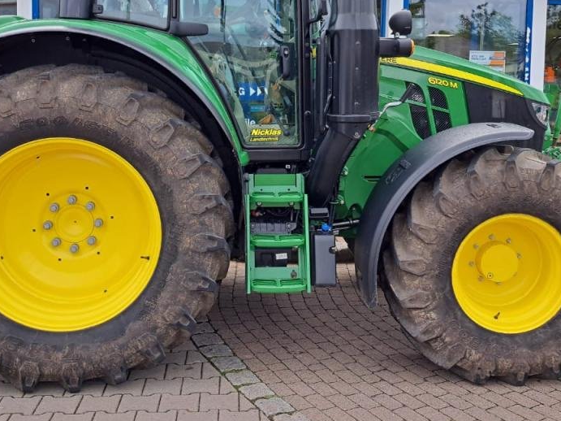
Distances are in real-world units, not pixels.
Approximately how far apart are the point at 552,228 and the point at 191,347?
2.09 metres

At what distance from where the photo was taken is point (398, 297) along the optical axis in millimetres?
3540

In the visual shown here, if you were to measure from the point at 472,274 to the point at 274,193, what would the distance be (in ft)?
3.68

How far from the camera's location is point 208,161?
3343mm

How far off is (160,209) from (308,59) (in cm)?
115

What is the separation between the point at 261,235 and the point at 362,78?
3.15 feet

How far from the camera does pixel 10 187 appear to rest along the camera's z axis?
348cm

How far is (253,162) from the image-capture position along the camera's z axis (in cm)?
379

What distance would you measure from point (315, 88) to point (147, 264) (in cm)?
130

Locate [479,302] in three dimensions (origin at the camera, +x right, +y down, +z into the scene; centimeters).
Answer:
(104, 47, 372)

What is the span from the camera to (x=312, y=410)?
338 centimetres

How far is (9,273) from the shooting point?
139 inches

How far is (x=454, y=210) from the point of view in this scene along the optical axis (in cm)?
352

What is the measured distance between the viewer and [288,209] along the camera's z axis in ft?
12.4

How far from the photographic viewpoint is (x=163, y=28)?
140 inches

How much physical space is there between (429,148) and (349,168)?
1.76ft

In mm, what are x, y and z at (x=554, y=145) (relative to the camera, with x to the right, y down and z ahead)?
(2015, -486, 5133)

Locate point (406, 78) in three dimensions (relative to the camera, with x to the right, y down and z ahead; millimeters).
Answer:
(763, -802, 4175)
